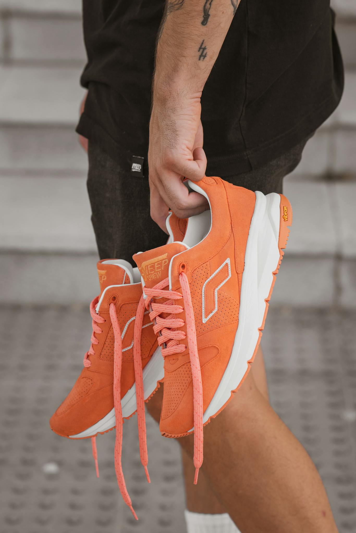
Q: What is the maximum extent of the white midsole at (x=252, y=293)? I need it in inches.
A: 10.7 in
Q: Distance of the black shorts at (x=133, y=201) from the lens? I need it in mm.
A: 957 mm
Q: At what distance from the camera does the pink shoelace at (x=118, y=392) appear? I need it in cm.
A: 91.6 cm
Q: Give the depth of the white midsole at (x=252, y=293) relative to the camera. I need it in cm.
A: 89.7 cm
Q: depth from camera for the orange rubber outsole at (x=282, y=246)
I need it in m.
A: 0.914 m
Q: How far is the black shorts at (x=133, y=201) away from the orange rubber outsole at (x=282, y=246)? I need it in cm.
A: 17.8 cm
